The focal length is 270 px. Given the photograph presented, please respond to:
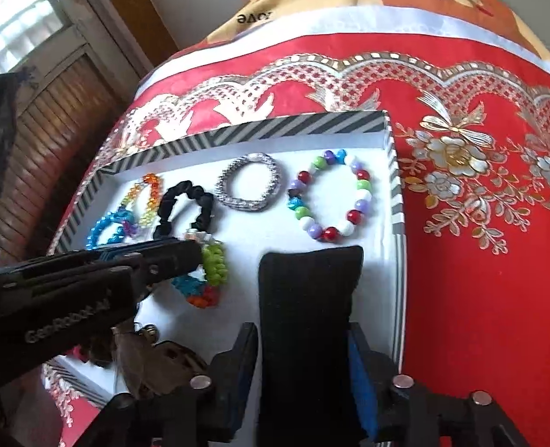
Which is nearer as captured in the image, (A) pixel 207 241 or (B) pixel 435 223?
(B) pixel 435 223

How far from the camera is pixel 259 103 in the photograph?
272mm

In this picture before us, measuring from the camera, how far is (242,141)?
0.23m

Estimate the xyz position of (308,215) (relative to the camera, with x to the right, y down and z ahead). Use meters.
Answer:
(0.022, -0.005, 0.176)

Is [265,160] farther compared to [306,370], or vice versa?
[265,160]

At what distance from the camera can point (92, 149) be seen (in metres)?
0.52

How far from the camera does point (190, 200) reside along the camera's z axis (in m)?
0.23

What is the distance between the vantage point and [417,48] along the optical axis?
0.22 meters

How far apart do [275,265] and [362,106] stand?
186 mm

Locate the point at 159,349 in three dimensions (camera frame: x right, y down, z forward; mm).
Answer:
(-71, 72, 138)

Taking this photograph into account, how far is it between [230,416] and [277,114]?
26.1 centimetres

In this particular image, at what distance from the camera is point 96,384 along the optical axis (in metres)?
0.16

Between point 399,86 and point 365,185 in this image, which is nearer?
point 365,185

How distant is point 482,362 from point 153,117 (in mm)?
451

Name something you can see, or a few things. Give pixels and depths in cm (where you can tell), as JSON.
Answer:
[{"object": "black cushion", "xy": [309, 346], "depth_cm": 11.2}, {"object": "multicoloured bracelet", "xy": [207, 273]}]

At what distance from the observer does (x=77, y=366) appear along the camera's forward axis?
0.18 metres

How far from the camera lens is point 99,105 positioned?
51.1 cm

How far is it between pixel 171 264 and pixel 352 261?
0.09 metres
